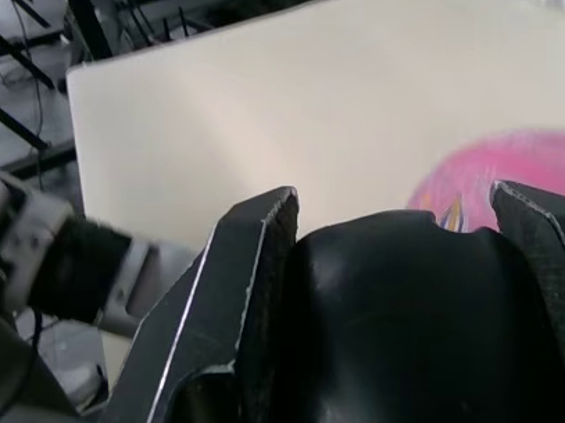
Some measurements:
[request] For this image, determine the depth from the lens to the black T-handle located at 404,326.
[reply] 71 millimeters
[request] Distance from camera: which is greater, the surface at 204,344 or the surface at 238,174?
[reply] the surface at 238,174
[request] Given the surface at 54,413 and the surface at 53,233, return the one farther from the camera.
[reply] the surface at 54,413
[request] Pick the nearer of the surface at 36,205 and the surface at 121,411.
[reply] the surface at 121,411
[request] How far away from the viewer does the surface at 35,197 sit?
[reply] 335 millimeters
